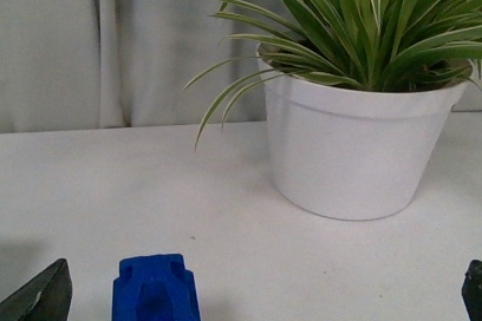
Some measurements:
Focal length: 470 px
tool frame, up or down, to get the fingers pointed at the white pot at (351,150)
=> Down.
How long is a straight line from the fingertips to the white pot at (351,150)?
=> About 0.281 m.
